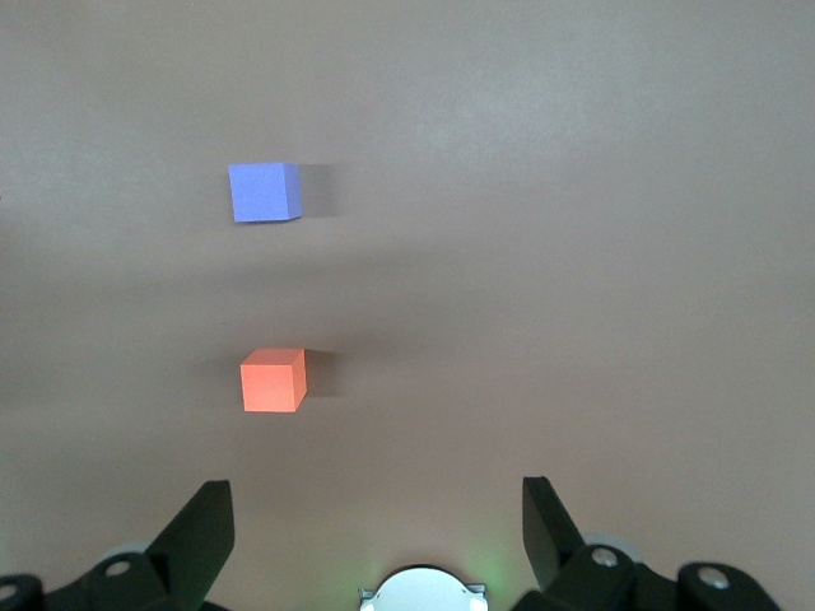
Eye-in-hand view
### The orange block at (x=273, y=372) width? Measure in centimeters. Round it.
7

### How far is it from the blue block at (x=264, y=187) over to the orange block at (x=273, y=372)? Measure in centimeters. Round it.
21

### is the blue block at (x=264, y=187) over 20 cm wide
No

